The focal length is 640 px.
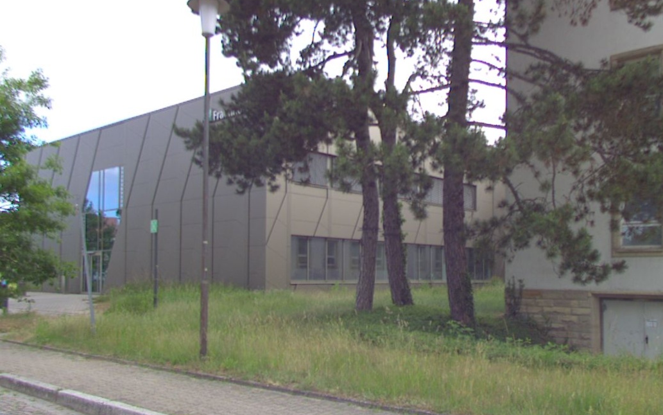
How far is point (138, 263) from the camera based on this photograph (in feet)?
117

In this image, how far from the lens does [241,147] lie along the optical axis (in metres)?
14.0

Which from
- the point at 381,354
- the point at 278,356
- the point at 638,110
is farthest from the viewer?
the point at 638,110

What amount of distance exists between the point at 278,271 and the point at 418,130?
18586mm

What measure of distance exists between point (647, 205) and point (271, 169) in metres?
7.92

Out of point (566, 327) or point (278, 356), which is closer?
point (278, 356)

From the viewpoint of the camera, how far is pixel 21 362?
36.2 ft

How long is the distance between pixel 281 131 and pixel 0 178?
29.1 feet

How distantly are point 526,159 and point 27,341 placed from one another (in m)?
10.6

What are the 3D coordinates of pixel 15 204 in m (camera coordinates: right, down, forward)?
(-9.33, -0.06, 19.44)

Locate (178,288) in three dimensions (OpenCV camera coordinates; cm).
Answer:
(-653, 335, 2748)

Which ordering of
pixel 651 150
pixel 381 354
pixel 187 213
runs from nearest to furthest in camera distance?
pixel 381 354 → pixel 651 150 → pixel 187 213

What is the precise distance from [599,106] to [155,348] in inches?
374

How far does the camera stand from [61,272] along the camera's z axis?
61.3ft

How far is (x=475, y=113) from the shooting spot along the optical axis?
1413 centimetres

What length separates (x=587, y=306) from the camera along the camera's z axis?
1827 cm

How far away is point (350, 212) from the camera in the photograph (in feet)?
107

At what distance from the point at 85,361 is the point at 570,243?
895 cm

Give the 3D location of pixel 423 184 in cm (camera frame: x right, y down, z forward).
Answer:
(164, -40, 1139)

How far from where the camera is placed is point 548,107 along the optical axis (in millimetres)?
12205

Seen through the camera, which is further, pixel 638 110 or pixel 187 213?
pixel 187 213

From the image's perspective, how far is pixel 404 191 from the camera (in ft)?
41.1

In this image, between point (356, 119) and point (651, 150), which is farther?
point (651, 150)
